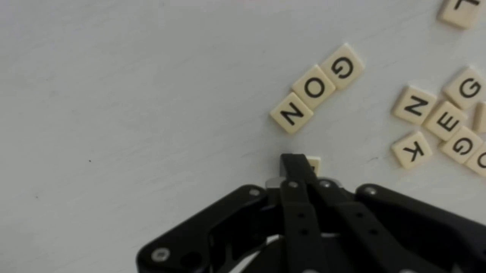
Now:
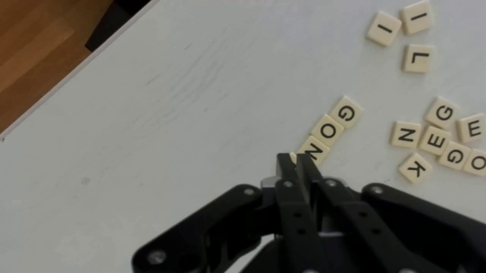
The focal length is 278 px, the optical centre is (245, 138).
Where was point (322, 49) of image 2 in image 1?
out of view
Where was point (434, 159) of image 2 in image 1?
[437, 144]
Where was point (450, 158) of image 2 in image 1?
[456, 147]
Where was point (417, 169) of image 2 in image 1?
[414, 151]
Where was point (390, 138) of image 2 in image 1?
[393, 105]
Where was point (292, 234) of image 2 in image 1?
on the gripper
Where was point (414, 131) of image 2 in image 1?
[426, 103]
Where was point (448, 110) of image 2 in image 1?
[475, 85]
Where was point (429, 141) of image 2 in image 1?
[440, 121]
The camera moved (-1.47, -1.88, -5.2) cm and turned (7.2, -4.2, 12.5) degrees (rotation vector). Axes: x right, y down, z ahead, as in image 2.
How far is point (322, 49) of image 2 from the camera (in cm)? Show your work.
Match in image 1: out of view, so can't triangulate
Estimated depth ≈ 20.1 cm
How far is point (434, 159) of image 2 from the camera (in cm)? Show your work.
Match in image 1: (437, 144)
Lens distortion: small
Without the rotation = (437, 144) rotated by (-7.2, 4.2, -12.5) degrees = (469, 134)
Parallax in x = 469 − 434 = 35 px
Pixels from centre = 469 − 245 = 224 px
Depth = (focal length × move right − pixels from centre × move ahead) ÷ parallax = (278 × (-1.47) − 224 × (-5.2)) ÷ 35 = (-408.66 − (-1164.8)) ÷ 35 = 756.14 ÷ 35 = 21.6 cm
